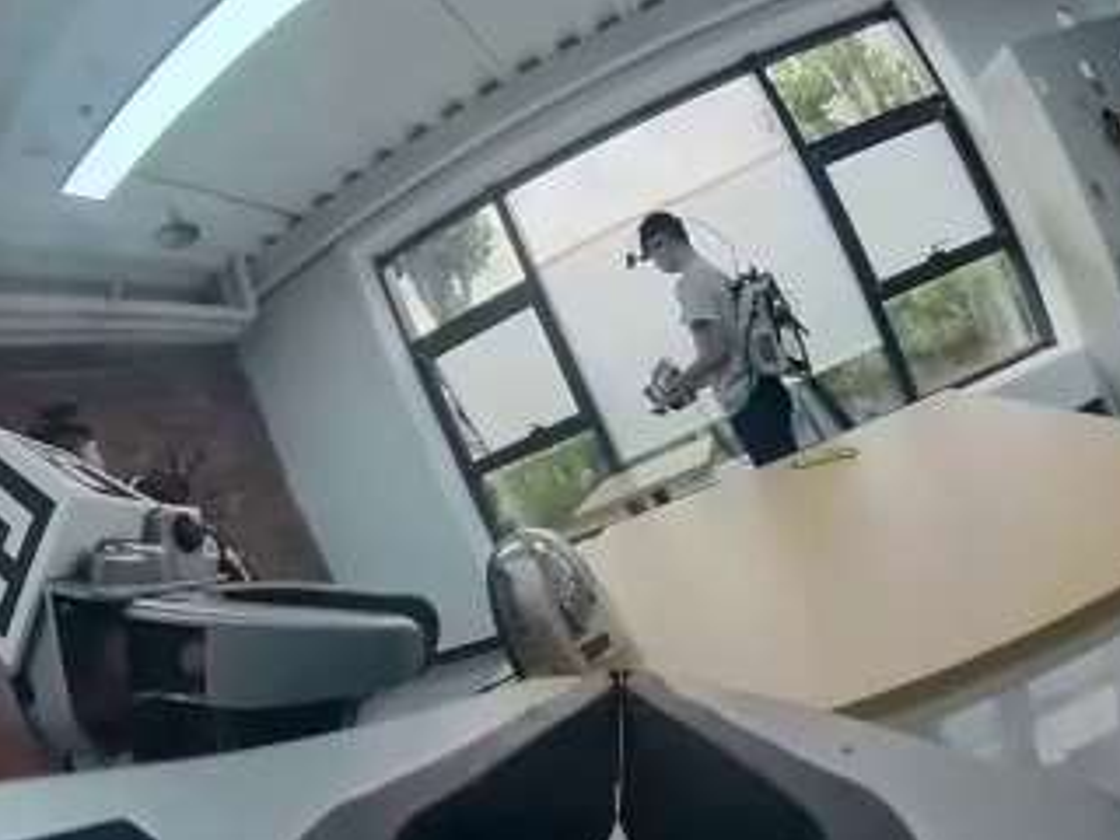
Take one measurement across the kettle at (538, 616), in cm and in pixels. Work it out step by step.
True size ≈ 12.6 cm
Opposite edges: (502, 635), (599, 587)
Size in pixels = √((599 - 502)² + (635 - 587)²) = 108 px
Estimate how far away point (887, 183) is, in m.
2.59
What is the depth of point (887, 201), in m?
2.60
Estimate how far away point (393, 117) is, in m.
2.35
